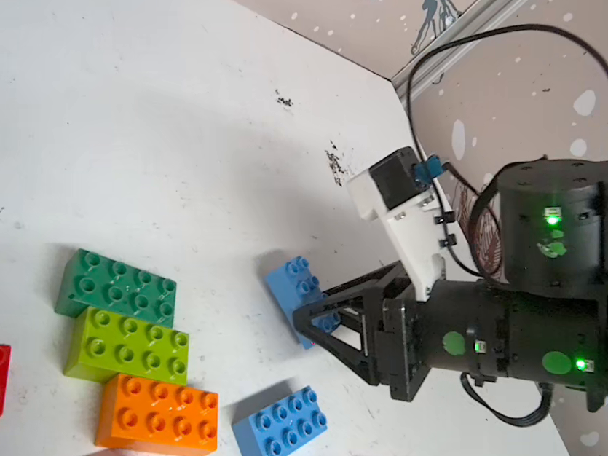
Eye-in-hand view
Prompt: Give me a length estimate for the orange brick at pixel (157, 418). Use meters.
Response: 0.06m.

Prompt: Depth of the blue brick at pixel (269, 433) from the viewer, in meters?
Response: 0.32m.

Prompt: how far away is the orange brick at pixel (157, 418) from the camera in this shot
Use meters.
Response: 0.27m.

